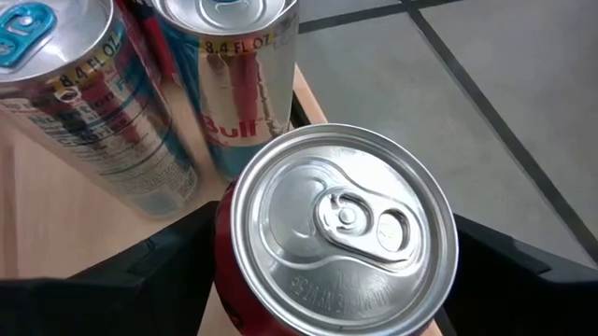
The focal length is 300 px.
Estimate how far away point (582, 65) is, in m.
1.537
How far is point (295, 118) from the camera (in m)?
0.260
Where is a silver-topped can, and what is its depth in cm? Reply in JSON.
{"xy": [79, 93], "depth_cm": 9.4}
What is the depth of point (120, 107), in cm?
10.9
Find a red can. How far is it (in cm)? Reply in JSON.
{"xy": [334, 246], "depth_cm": 7.5}
